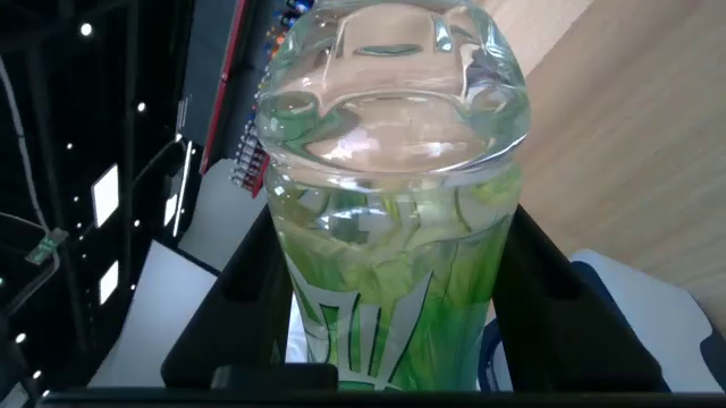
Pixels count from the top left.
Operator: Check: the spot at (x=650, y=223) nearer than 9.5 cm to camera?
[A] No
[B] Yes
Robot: A
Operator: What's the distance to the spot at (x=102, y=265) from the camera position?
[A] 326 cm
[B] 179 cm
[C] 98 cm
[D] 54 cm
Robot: A
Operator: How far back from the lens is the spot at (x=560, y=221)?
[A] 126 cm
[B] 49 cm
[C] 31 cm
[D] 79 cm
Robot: C
